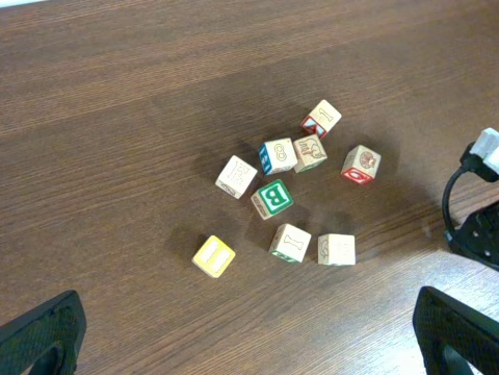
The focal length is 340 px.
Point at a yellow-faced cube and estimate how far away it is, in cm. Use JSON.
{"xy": [214, 255], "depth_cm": 32.1}
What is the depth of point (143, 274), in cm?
33.2
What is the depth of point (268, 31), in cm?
44.1
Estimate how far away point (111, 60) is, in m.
0.382
